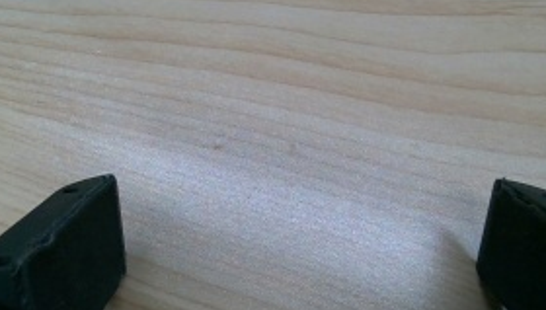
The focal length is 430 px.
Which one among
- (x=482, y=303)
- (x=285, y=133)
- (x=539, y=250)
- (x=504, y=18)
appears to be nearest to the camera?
(x=539, y=250)

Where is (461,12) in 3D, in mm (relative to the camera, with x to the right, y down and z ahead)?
(61, -46, 143)

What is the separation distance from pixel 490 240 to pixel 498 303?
2.1 centimetres

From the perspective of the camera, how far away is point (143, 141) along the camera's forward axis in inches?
4.52

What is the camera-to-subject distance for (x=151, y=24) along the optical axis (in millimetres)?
137

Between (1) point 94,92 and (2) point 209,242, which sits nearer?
(2) point 209,242

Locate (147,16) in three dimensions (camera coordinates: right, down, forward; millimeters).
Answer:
(-41, -44, 139)

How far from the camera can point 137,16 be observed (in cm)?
13.9

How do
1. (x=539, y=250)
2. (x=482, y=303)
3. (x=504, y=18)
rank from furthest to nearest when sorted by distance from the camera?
(x=504, y=18)
(x=482, y=303)
(x=539, y=250)

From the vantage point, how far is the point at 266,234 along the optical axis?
0.334 feet

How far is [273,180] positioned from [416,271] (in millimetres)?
41

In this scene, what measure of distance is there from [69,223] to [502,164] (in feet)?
0.34

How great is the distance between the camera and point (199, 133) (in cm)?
11.6

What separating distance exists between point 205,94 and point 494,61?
8.8 cm

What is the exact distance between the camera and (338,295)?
0.10 m

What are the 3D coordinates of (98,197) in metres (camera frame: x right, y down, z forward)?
(-0.033, 0.008, 0.079)

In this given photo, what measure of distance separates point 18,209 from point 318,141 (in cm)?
7.9

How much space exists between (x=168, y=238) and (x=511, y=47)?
4.65 inches

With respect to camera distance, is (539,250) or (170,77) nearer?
(539,250)

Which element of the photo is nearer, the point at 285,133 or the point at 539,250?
the point at 539,250

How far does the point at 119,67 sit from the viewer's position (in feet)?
0.42

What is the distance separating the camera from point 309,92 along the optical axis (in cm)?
12.4

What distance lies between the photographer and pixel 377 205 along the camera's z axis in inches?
4.19
